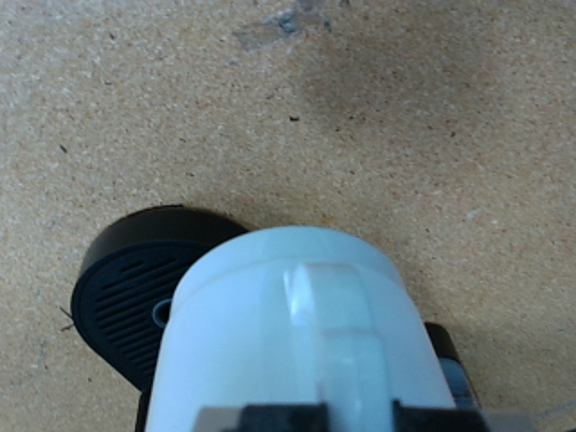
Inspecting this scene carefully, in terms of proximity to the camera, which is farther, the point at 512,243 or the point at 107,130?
the point at 512,243

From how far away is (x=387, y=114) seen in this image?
0.946 ft

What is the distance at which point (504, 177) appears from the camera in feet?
1.046

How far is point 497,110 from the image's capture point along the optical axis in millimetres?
292

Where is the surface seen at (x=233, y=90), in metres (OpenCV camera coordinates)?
(-0.032, -0.062, 0.274)

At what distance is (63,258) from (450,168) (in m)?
0.233

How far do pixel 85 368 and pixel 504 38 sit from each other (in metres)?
0.342

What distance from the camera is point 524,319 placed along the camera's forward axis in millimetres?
397

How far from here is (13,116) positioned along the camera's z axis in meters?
0.274

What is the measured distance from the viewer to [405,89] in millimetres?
280

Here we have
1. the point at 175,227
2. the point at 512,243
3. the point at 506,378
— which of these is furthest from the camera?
the point at 506,378

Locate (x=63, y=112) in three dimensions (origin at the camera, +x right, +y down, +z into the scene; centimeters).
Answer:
(-11.6, -5.1, 27.5)

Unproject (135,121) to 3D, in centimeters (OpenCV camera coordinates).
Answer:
(-8.2, -4.7, 28.0)

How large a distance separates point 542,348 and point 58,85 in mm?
374

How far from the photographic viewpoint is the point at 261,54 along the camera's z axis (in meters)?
0.264

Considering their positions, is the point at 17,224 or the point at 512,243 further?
the point at 512,243

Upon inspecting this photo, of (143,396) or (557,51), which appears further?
(143,396)

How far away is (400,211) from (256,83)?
117 millimetres

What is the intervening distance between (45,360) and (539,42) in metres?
0.366

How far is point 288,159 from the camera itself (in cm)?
30.0

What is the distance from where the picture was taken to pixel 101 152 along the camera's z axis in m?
0.290

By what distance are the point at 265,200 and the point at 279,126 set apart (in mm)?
48

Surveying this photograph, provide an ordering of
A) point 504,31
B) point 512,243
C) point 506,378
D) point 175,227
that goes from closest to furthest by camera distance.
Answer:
point 504,31
point 175,227
point 512,243
point 506,378
